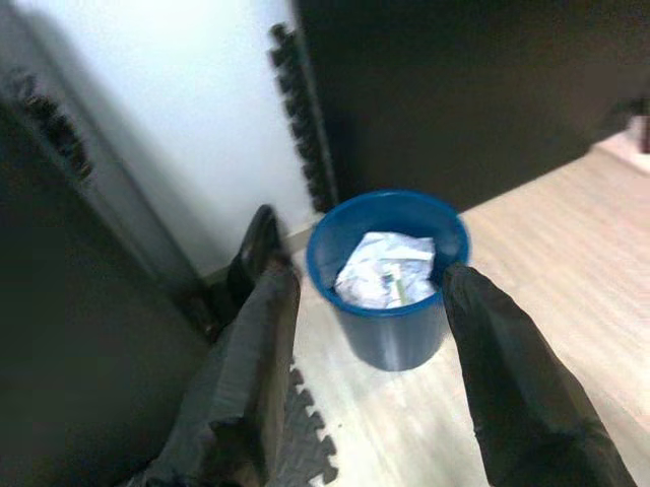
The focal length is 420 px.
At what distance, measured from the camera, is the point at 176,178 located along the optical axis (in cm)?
86.2

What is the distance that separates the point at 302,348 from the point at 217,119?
52.1 centimetres

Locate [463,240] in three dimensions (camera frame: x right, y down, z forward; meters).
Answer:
(0.232, -0.003, 0.707)

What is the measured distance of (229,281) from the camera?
0.958m

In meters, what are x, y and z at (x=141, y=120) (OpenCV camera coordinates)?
(-0.345, -0.228, 0.766)

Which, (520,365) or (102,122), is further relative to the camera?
(102,122)

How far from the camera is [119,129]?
761 mm

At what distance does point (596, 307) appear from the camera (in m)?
0.876

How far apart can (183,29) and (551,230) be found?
932 millimetres

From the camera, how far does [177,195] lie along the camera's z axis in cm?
88.7

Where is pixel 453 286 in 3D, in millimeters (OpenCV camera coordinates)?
(30, 10, 97)

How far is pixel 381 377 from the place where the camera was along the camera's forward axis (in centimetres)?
86.4

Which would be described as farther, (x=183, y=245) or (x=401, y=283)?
(x=183, y=245)

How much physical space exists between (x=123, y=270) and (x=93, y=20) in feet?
1.391

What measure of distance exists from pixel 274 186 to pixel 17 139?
63.9 cm

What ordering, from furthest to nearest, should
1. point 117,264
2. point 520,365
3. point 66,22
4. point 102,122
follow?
point 102,122 → point 66,22 → point 117,264 → point 520,365

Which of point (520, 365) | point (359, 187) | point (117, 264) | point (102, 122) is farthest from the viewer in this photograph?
point (359, 187)

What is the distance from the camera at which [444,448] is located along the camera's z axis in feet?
2.464

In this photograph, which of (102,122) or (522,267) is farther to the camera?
(522,267)

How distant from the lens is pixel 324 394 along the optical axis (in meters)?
0.855

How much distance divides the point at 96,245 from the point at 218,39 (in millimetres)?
464

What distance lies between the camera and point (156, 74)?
0.727 metres

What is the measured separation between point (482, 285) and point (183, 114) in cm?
80.6
